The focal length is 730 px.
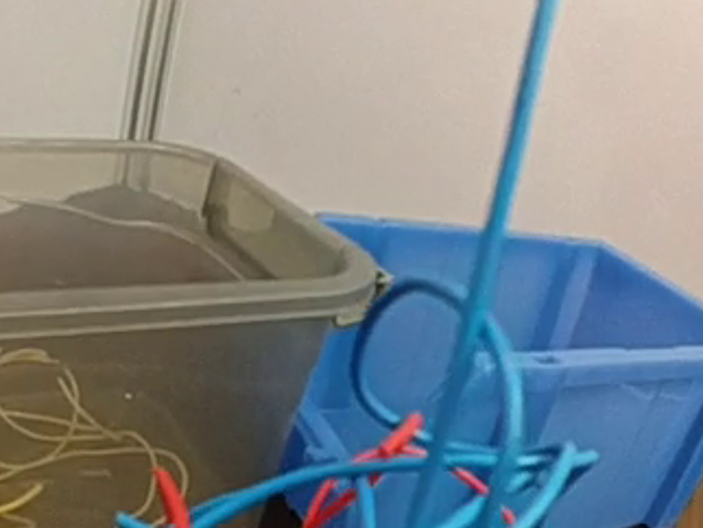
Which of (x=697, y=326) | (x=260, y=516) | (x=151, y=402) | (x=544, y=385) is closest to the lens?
(x=151, y=402)

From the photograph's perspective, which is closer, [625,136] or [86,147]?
[86,147]

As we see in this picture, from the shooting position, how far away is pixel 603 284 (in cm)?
43.0

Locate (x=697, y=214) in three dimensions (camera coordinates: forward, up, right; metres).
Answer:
(0.567, 0.043, 0.288)

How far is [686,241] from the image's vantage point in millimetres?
576

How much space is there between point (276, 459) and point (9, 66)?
47.2cm

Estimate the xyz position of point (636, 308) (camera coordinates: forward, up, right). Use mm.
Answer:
(407, -25, 167)

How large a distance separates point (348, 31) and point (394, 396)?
381 millimetres

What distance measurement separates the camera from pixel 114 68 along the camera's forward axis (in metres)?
0.698

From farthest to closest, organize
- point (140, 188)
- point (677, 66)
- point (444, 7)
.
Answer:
point (444, 7)
point (677, 66)
point (140, 188)

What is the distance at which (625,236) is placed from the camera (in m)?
0.596

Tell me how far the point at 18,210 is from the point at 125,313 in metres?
0.162

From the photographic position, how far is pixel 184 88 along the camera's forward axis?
73.7 centimetres

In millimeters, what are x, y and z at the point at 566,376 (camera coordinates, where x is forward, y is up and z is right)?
(256, -40, 78)

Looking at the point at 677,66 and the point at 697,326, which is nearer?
the point at 697,326

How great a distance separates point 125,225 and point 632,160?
1.395 ft

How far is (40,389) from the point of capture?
18.3cm

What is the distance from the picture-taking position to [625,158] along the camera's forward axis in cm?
58.3

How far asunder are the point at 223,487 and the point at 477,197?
0.448 metres

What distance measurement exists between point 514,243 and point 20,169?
0.264 metres

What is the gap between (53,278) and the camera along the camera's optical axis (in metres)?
0.327

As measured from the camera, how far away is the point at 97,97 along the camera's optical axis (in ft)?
2.256

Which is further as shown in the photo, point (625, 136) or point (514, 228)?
point (514, 228)
